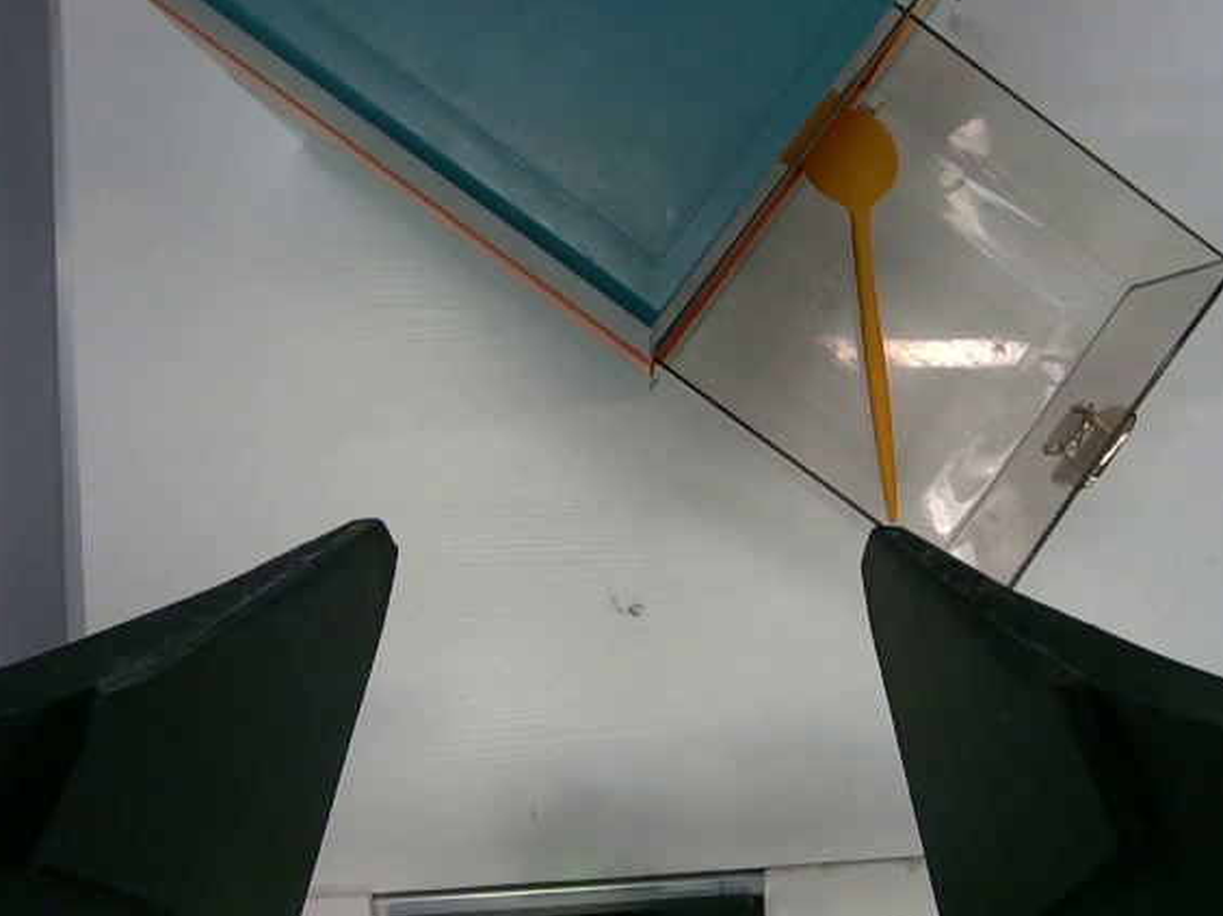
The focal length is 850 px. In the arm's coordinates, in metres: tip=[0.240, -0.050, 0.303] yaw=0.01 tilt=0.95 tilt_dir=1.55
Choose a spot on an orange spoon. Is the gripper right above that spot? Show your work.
Orange spoon: at (851, 161)
Going straight down, the gripper lands at: (627, 515)
Gap right in the picture ≈ 0.092 m
Gap up in the picture ≈ 0.148 m
Picture right, in the arm's axes = (cos(yaw), sin(yaw)) = (cos(0.01), sin(0.01)) = (1.000, 0.010)
Picture up, in the arm's axes = (-sin(yaw), cos(yaw)) = (-0.010, 1.000)
Move = gap right · picture right + gap up · picture up = 0.092 · (1.000, 0.010) + 0.148 · (-0.010, 1.000) = (0.091, 0.149) m
Goal = tip + move = (0.240, -0.050) + (0.091, 0.149) = (0.331, 0.099) m
Length of the move = √(0.091² + 0.149²) = 0.175 m
Lined up (within 0.02 m)? 0.175 ≥ 0.02, so no
